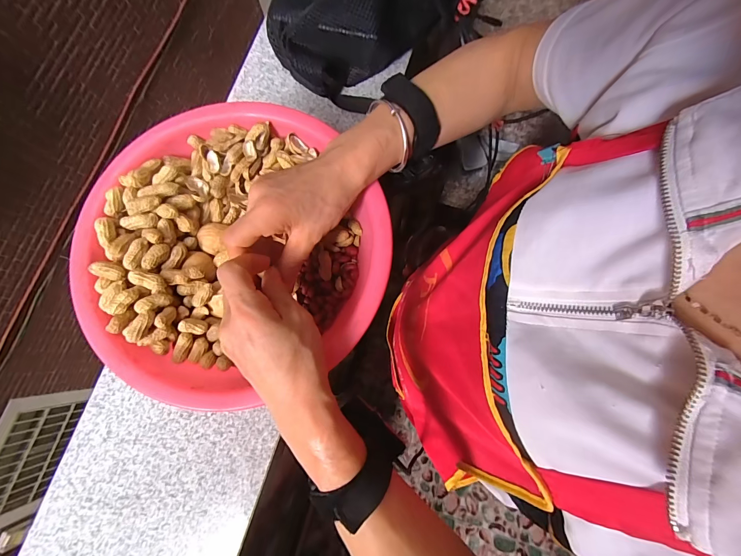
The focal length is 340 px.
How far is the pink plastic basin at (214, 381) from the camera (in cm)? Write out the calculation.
Edge pixels: (70, 257), (391, 257)
Real size ≈ 31.0 cm
Size in pixels = 391 − 70 = 321 px
Distance = focal length × real size ÷ size in pixels = 340 × 31.0 ÷ 321 = 32.8 cm
